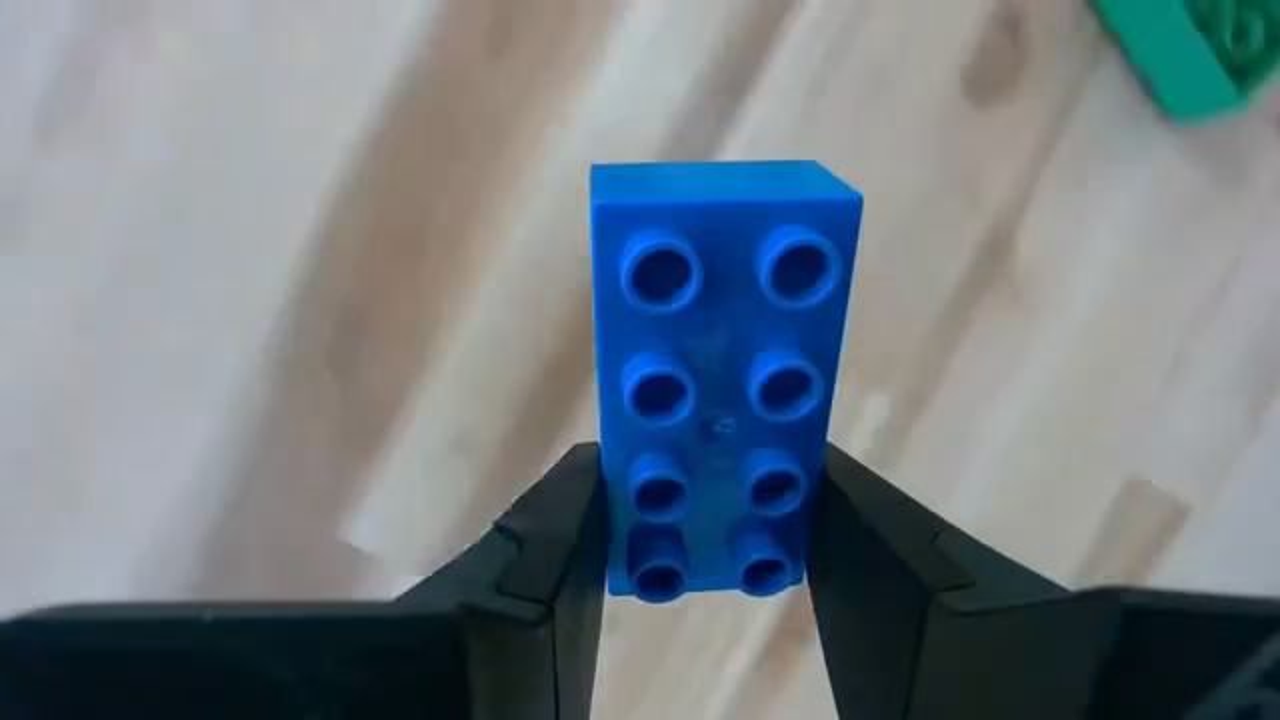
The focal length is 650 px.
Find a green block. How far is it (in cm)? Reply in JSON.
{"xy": [1203, 43], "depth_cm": 18.7}
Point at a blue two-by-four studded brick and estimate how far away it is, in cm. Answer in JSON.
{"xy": [723, 237], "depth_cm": 7.7}
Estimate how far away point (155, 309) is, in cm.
17.1
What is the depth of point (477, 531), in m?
0.191
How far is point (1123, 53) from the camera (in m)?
0.209
